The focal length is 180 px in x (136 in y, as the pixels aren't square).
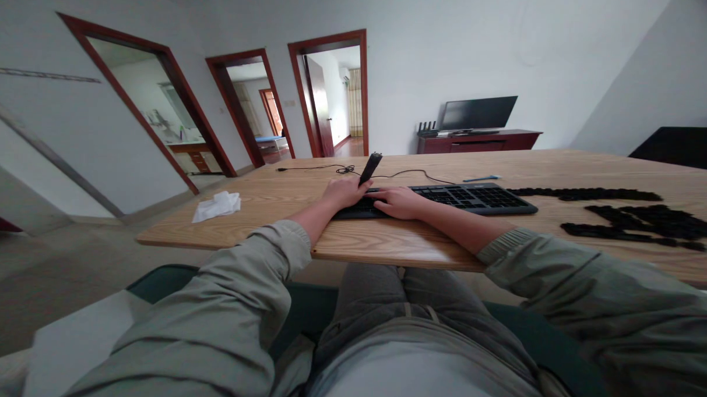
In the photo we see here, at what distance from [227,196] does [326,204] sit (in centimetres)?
35.3

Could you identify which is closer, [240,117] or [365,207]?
[365,207]

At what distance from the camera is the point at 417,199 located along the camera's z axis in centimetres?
35.0

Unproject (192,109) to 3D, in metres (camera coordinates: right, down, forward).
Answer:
(-2.011, -1.469, 2.014)

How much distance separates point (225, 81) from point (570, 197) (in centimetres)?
346.4

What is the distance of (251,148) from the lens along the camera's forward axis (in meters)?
2.914

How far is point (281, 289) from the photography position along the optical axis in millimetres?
214

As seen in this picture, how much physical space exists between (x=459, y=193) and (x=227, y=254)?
47.8 centimetres

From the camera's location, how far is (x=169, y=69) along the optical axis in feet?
5.525

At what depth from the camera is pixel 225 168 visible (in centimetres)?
262.9

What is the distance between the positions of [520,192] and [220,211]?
0.743 meters

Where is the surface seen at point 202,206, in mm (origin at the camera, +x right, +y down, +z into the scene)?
(-421, 28, 468)

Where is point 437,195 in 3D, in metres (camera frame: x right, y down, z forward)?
(0.195, -0.010, 0.445)

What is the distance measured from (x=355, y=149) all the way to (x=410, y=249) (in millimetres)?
6318

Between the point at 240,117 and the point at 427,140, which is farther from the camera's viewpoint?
the point at 240,117

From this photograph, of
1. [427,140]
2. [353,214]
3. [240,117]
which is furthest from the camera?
[240,117]

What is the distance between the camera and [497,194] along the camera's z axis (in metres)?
0.440

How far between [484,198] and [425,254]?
0.247 meters

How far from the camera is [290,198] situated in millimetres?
496

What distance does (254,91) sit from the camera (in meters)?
4.591

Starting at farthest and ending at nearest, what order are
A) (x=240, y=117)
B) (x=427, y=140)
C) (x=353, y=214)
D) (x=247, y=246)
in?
(x=240, y=117)
(x=427, y=140)
(x=353, y=214)
(x=247, y=246)

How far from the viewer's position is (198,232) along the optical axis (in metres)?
0.373
